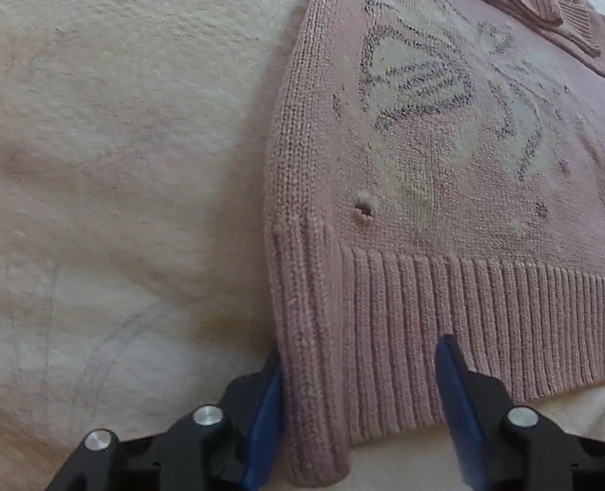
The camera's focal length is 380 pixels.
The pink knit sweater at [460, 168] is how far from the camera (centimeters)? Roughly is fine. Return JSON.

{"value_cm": 18}

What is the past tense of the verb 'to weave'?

The usual past tense of 'to weave' is 'wove'.

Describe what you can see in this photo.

A pink knitted garment with ribbed edging and a dark, sketch-like pattern lies on a rumpled cream cloth. There is a small hole or snag in the knit above the ribbing. Two gripper fingers reach in from the bottom of the view.

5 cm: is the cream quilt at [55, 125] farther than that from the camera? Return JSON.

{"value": true}

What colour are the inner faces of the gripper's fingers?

Blue

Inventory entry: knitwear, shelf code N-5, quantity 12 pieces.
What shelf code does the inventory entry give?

The shelf code is N-5.

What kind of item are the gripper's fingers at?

A knitted garment, at its ribbed edge

